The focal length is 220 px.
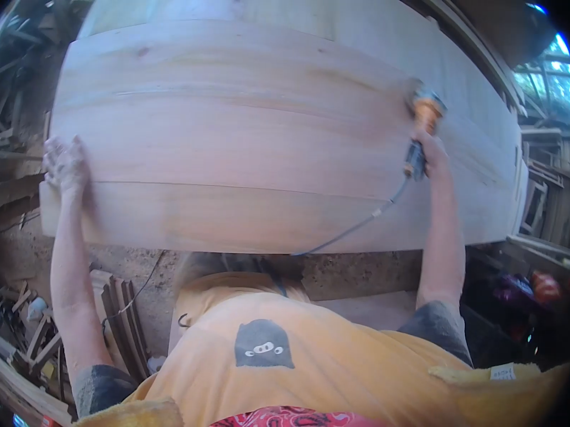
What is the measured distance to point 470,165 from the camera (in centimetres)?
55.7

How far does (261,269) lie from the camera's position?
27.33 inches

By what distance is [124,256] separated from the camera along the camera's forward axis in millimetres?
1085

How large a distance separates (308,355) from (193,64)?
51.1cm

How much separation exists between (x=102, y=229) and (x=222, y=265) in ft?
1.234

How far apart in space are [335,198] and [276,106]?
22.6cm

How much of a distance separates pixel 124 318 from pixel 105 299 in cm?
30.3

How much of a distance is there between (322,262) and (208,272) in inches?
41.47

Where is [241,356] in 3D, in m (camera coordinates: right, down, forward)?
(-0.051, 0.175, 0.223)

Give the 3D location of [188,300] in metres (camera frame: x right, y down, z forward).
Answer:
(-0.253, 0.232, 0.508)

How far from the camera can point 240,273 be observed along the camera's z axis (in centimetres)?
62.4

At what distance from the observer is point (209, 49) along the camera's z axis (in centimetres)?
32.5

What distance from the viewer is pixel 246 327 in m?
0.290

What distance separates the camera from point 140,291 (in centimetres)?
113.9

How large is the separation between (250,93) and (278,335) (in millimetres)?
417

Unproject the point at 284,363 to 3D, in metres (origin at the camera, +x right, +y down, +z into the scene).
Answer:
(0.001, 0.170, 0.206)

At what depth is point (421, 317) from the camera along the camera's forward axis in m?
0.232

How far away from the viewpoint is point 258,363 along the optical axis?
0.679 feet
